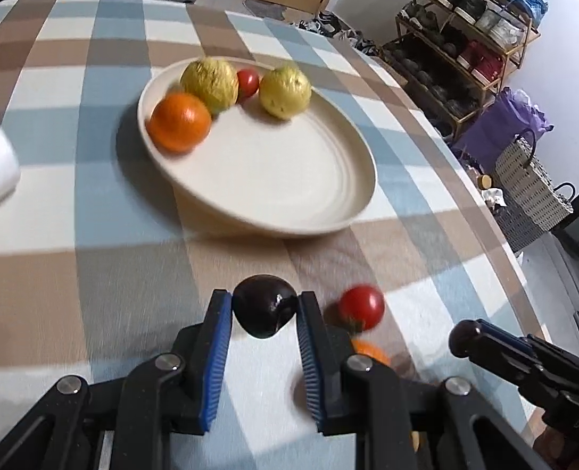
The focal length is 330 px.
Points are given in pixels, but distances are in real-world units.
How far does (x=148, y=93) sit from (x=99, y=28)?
0.20 metres

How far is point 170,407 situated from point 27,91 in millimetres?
311

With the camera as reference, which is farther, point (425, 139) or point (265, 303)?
point (425, 139)

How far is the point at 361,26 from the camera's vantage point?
7.653 ft

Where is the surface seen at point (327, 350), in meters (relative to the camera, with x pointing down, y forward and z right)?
(0.033, 0.088, 0.011)

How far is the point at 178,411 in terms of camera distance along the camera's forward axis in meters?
0.07

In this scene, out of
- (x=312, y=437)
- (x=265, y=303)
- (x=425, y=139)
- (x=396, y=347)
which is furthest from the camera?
(x=425, y=139)

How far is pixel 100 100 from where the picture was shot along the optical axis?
24.3cm

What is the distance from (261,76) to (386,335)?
29.4 centimetres

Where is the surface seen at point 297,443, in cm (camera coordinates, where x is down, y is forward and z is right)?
(12.7, 16.8, 0.7)

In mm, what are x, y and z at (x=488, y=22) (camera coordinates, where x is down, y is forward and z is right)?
(-1085, 1202, 1085)

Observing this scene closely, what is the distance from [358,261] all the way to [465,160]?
3.316ft

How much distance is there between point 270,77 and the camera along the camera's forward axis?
0.30 m

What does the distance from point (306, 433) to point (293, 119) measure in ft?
0.97

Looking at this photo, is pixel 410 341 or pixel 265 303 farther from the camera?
pixel 410 341

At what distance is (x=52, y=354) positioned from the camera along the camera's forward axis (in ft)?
0.44

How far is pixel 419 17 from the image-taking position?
153.8cm

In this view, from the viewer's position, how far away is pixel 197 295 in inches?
7.65

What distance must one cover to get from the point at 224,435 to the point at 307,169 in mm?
235

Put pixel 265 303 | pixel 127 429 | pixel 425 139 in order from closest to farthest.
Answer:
pixel 127 429
pixel 265 303
pixel 425 139

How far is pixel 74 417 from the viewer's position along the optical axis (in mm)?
52

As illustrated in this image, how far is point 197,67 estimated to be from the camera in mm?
248

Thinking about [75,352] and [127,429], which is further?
[75,352]
